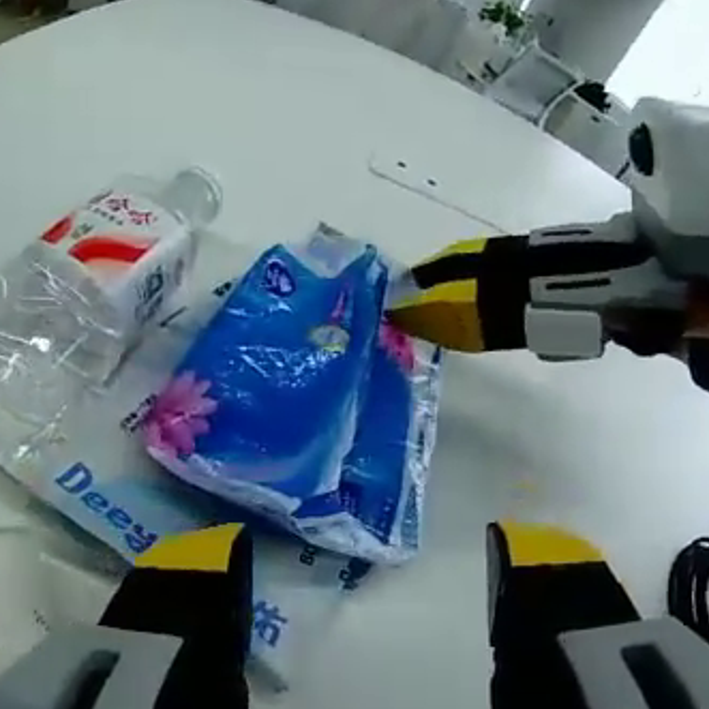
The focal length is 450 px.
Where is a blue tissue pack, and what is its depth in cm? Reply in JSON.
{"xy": [298, 408], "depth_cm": 15.8}
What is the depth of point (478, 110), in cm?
74.3
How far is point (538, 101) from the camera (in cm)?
221.5
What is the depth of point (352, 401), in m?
0.168
